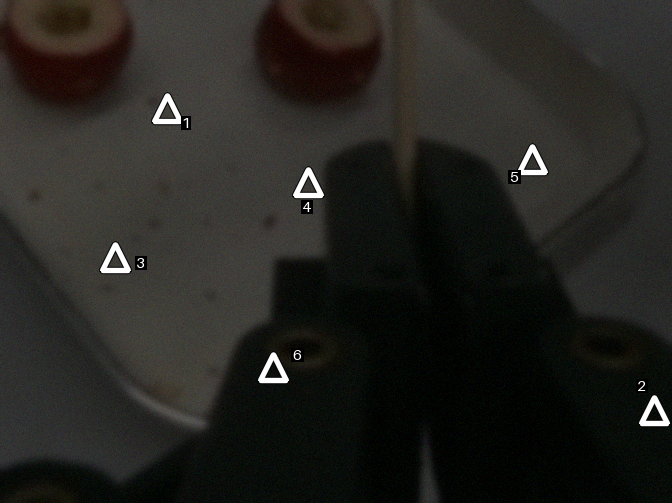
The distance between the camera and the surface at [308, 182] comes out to 20.0 centimeters.
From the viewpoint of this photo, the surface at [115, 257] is 17.7 centimeters away.
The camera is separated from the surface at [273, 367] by 7.0 centimeters.
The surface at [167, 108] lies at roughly 20.3 centimeters from the camera.
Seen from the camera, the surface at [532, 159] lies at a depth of 22.1 centimeters.
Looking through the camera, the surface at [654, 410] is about 6.4 centimeters away.
